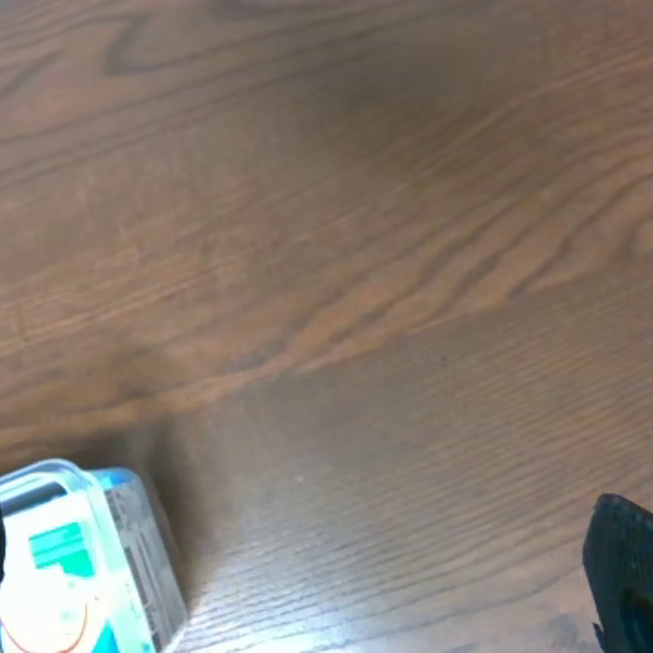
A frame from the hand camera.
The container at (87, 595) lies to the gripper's left.
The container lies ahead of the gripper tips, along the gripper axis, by 6 inches.
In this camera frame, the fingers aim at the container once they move down.
